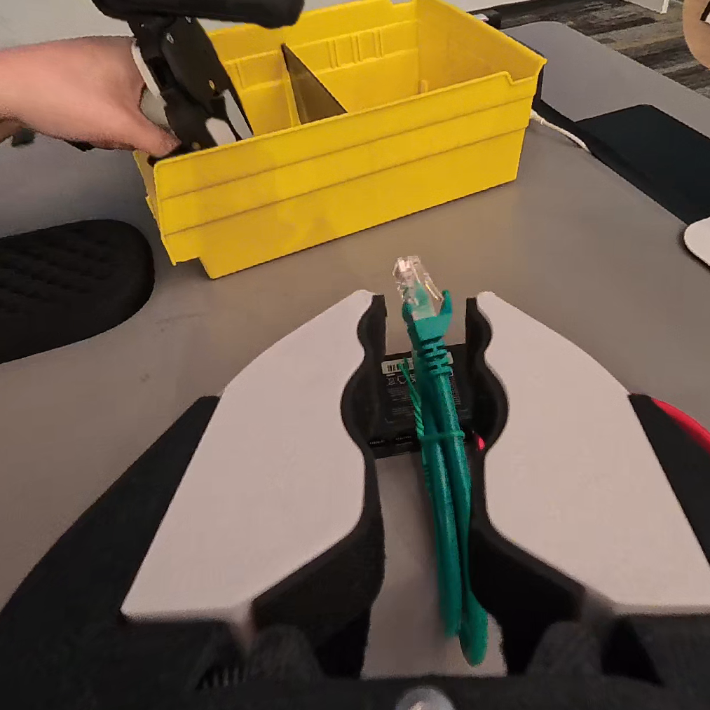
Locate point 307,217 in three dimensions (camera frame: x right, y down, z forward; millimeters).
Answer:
(-29, -103, 416)

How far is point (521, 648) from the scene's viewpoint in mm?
227

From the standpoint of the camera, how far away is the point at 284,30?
1.654 feet

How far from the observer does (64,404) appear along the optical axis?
1.206 feet

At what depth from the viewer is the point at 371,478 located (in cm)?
8.1

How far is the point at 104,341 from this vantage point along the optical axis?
40.2cm

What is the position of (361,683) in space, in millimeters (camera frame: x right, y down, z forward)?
(1, 31, 55)

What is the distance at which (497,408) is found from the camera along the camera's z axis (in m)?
0.092

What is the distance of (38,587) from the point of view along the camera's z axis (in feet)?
0.239

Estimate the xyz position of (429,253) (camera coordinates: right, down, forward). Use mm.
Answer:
(62, -79, 418)

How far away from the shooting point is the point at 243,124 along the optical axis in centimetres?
43.8

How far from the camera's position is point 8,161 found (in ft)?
1.960
